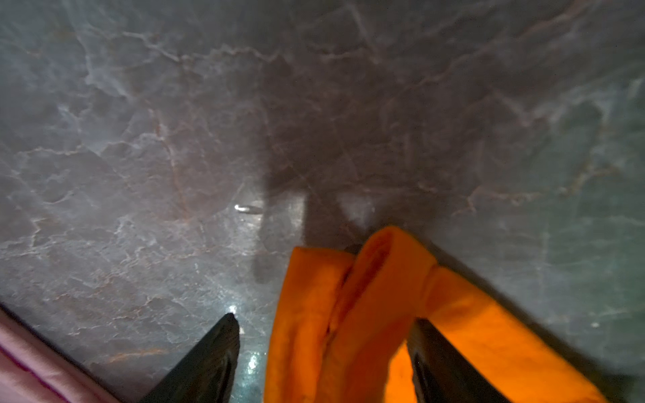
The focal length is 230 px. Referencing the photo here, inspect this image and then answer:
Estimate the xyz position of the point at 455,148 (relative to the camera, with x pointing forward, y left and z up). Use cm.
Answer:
(7.1, -4.3, 1.4)

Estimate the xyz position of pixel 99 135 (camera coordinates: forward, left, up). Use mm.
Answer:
(81, 79, 21)

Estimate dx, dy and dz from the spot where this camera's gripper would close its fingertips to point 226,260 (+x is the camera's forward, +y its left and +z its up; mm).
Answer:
(8, 43, 24)

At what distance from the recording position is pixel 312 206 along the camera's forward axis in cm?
8.6

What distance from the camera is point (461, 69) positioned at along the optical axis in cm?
6.2

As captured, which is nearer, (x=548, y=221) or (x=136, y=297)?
(x=548, y=221)

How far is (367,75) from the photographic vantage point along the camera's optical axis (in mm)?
64

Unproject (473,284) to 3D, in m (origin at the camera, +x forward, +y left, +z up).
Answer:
(0.095, -0.065, -0.034)

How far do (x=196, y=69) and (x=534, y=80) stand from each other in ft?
0.314

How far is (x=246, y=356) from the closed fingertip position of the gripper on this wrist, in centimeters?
7.5

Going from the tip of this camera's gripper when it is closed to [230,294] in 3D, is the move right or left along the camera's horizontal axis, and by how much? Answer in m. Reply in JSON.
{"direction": "left", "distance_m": 0.045}

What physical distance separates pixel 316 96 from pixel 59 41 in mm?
80

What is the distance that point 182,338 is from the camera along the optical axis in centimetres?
13.8

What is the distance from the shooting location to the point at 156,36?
0.065m

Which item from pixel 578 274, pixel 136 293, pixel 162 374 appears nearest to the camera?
pixel 578 274

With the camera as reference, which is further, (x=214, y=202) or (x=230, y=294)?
(x=230, y=294)

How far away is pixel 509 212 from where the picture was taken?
0.260ft

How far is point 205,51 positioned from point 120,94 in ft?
0.112

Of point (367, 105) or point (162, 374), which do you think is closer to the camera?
point (367, 105)

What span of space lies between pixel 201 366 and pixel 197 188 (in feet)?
0.182

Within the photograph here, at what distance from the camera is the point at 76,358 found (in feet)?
0.539

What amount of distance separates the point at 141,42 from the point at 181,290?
4.06 inches

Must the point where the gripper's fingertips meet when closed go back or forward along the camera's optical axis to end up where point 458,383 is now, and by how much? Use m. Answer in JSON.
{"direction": "back", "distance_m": 0.032}

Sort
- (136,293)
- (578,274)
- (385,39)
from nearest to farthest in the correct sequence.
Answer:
(385,39)
(578,274)
(136,293)

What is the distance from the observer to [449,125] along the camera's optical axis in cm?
6.8

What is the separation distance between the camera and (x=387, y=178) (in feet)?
0.256
